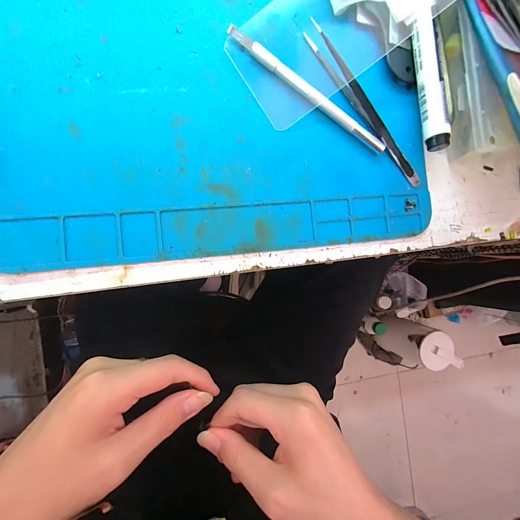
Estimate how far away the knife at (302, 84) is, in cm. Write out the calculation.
Opposite edges: (228, 28), (381, 152)
Real size parallel to the image plane: about 13.5 cm
Size in the image = sqrt((381 - 228)^2 + (152 - 28)^2) = 197 px
Focal length: about 260 px
Depth = focal length * real size / size in the image = 260 * 13.5 / 197 = 17.8 cm
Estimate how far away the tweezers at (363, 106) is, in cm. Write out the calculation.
Opposite edges: (311, 20), (417, 187)
Real size parallel to the image plane: about 13.8 cm
Size in the image = sqrt((417 - 311)^2 + (187 - 20)^2) = 198 px
Depth = focal length * real size / size in the image = 260 * 13.8 / 198 = 18.1 cm
